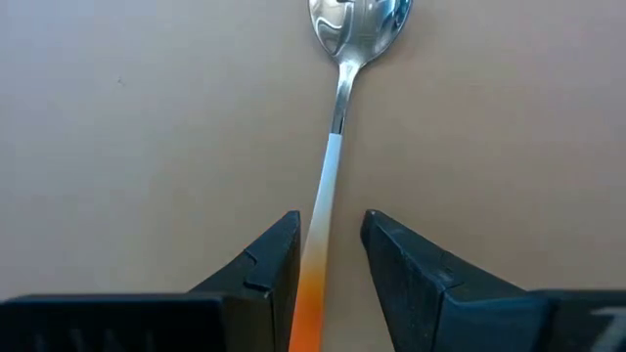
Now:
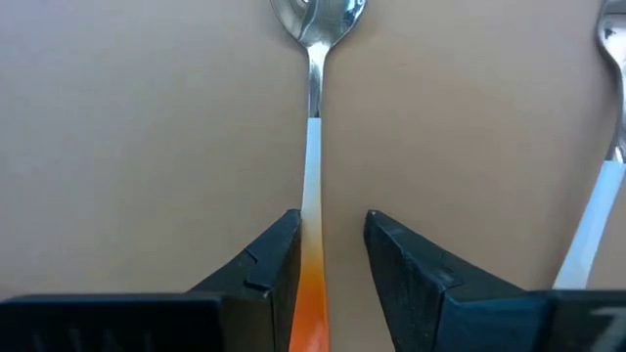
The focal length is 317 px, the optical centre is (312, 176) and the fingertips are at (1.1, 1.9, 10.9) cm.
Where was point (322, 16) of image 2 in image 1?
[357, 31]
